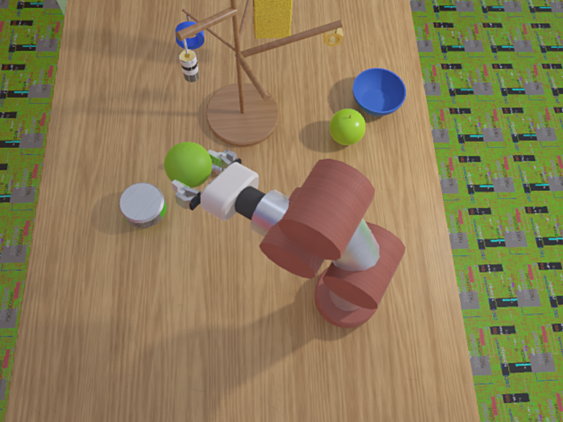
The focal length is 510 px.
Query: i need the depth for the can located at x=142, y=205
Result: approx. 38.5 inches
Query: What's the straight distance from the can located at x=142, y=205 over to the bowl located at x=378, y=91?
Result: approx. 22.2 inches
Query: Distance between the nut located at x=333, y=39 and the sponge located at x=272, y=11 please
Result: approx. 5.4 inches
